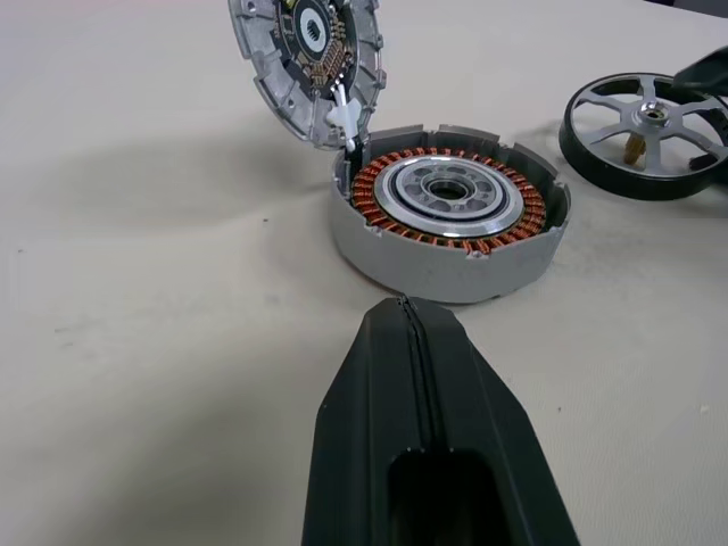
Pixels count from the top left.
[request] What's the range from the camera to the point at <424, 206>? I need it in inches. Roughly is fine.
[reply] Depth: 7 in.
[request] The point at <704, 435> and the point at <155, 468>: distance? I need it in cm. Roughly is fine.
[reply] My estimate is 15 cm.
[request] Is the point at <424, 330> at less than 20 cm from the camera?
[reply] Yes
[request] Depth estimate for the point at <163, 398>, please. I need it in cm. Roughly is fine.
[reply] It's about 13 cm away.
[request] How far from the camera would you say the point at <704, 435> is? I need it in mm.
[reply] Depth: 129 mm.
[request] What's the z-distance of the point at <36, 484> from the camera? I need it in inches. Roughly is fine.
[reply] 4 in, roughly.
